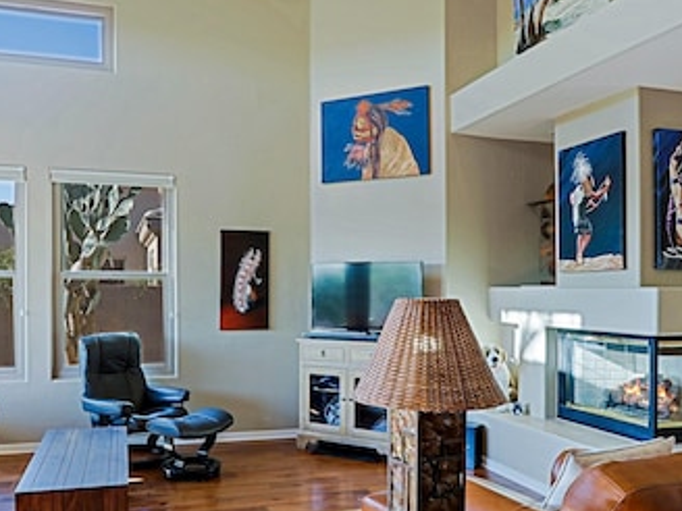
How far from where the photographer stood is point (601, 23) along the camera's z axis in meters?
3.83

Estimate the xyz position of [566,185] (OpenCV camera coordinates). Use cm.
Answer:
(167, -51, 497)

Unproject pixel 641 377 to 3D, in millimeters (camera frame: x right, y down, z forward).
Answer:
(1960, 802, 4363)

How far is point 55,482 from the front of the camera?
3.07m

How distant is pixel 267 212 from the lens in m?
6.12

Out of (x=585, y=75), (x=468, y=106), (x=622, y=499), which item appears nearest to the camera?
(x=622, y=499)

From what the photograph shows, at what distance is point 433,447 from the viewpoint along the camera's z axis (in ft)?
5.60

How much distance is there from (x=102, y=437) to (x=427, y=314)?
117 inches

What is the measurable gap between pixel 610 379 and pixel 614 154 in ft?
5.05

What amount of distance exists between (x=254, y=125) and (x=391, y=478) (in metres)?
4.80

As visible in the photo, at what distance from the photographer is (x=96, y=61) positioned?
5765mm

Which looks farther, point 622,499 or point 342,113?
point 342,113

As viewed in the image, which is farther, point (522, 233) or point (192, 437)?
point (522, 233)

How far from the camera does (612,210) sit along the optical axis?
14.9 ft

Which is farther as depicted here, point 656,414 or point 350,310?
point 350,310

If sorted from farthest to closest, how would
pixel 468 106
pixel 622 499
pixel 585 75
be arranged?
pixel 468 106
pixel 585 75
pixel 622 499

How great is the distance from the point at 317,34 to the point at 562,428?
13.6 feet

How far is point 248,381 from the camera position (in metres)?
5.97

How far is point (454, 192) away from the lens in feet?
18.6

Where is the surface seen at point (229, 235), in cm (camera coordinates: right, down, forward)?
(-104, -18, 598)

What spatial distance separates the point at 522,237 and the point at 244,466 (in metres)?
3.13

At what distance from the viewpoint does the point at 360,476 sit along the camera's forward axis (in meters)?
4.83

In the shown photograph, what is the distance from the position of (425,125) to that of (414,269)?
1276mm
